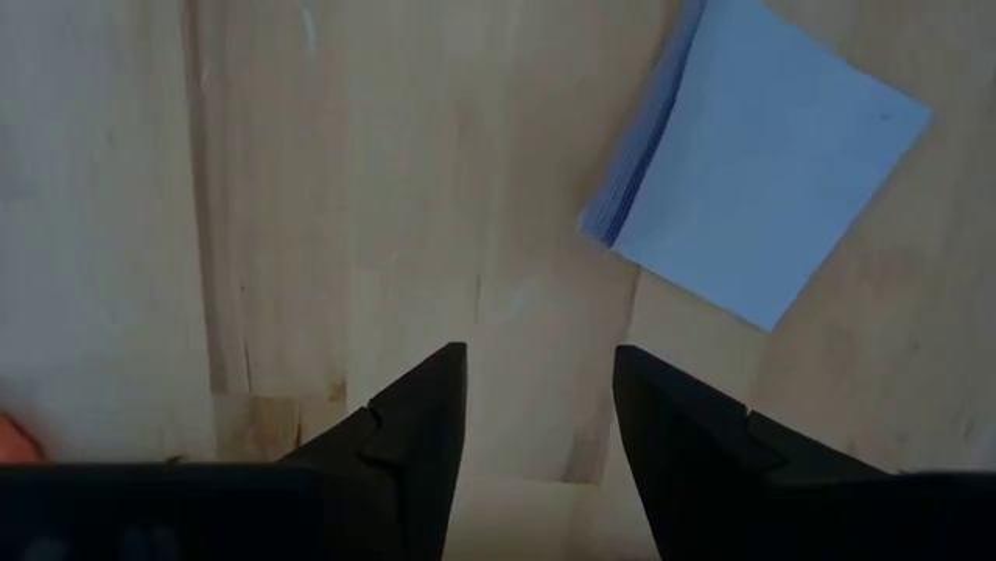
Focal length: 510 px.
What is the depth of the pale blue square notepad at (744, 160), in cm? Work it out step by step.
True size ≈ 7.8 cm
Edge pixels: (671, 280), (816, 44)
Size in pixels = √((816 - 671)² + (280 - 44)²) = 277 px
Distance = focal length · true size / size in pixels = 510 · 7.8 / 277 = 14.4 cm
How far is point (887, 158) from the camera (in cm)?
15.1
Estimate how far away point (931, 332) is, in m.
0.170
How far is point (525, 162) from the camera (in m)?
0.151
